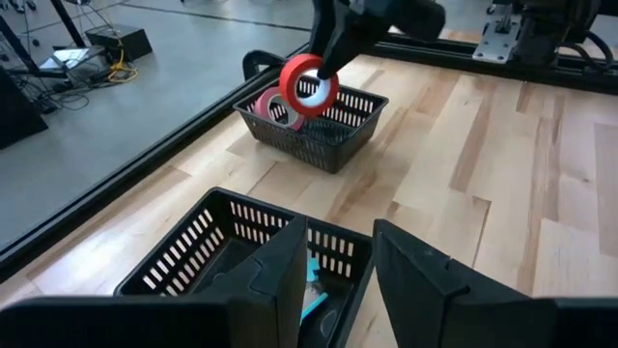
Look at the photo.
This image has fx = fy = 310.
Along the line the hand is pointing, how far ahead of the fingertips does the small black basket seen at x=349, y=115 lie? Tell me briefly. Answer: That'd be 31.2 cm.
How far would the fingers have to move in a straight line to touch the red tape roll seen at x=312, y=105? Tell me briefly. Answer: roughly 25.3 cm
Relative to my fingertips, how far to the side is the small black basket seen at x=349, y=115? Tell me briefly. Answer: 3.7 cm right.
